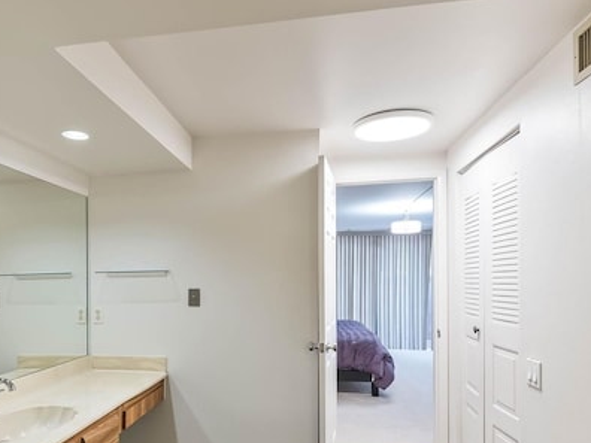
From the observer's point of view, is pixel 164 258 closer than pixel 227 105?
No

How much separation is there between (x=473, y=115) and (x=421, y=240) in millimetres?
6092

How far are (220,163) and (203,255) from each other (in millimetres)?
650

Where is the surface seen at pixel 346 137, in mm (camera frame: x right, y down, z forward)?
(330, -563, 2984)

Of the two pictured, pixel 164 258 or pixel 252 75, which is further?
pixel 164 258

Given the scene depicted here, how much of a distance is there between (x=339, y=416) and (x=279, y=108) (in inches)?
127

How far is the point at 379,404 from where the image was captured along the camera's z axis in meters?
4.68

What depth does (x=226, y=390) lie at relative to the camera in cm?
268

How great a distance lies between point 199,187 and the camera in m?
2.85

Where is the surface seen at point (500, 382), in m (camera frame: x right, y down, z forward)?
(1.11, 0.89, 2.38)

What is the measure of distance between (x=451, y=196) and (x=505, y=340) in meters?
1.22

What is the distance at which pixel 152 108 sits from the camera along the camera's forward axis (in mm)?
2185

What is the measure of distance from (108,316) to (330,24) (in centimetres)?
234

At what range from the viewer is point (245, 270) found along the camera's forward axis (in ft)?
9.11

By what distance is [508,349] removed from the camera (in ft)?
7.60

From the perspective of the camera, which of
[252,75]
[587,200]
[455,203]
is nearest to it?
[587,200]

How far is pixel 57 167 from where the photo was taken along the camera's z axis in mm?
2527

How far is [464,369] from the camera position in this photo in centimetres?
295

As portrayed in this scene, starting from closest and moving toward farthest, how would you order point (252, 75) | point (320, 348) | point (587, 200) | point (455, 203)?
point (587, 200) → point (252, 75) → point (320, 348) → point (455, 203)

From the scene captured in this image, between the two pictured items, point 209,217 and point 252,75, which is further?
point 209,217

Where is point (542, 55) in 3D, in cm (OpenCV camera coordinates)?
(106, -71, 205)

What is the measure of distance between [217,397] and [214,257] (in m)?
0.95

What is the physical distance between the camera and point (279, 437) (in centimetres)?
263
